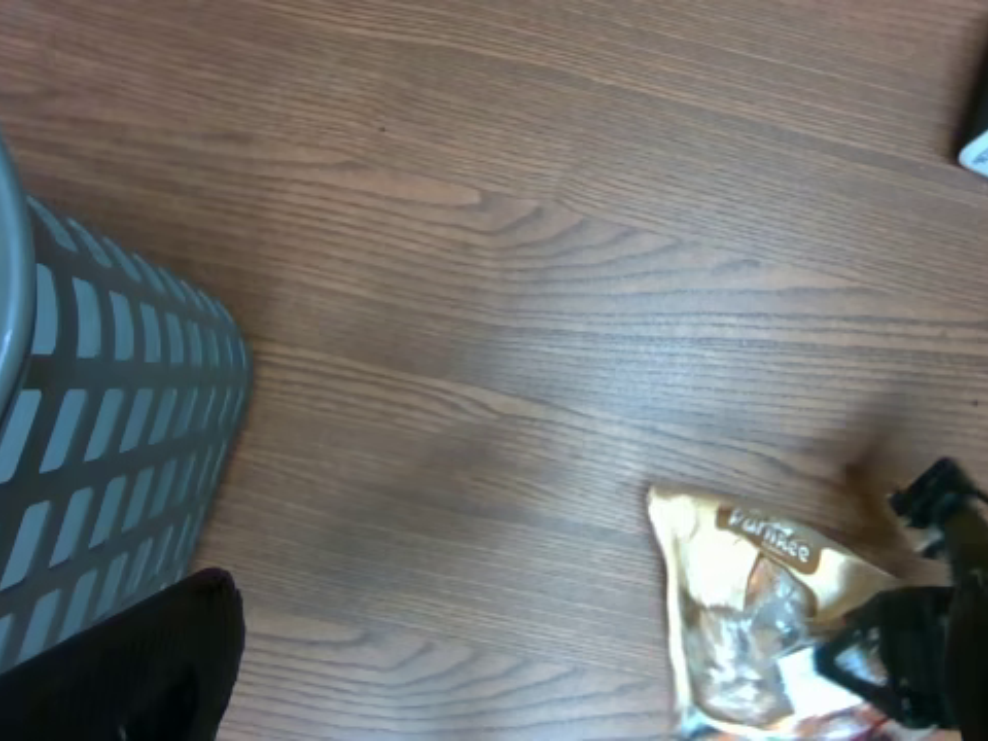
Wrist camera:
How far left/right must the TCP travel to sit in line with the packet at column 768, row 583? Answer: Right 114 mm
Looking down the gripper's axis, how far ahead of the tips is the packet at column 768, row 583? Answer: 246 mm
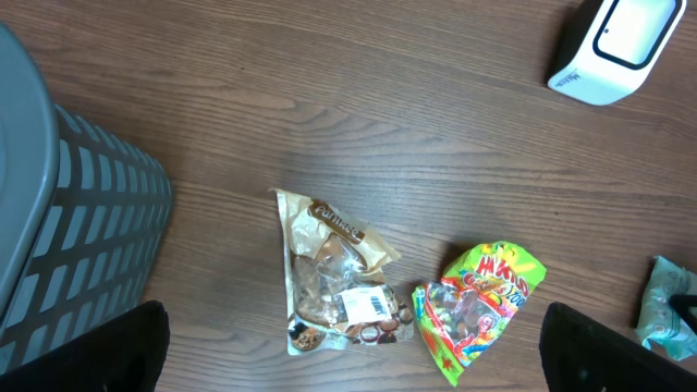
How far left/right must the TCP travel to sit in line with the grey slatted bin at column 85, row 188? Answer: Left 158 mm
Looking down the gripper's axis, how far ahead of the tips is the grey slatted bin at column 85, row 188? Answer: 119 mm
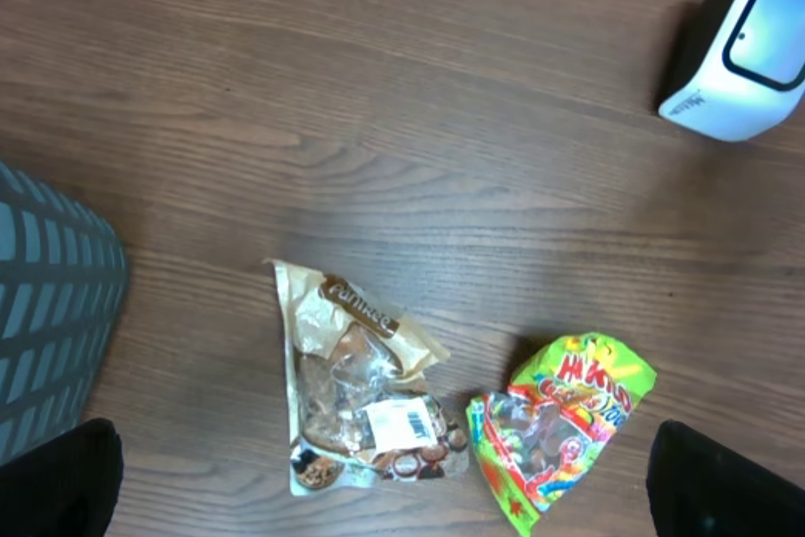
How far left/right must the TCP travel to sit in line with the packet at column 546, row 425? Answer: Right 134 mm
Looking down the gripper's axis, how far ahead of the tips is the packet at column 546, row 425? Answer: 235 mm
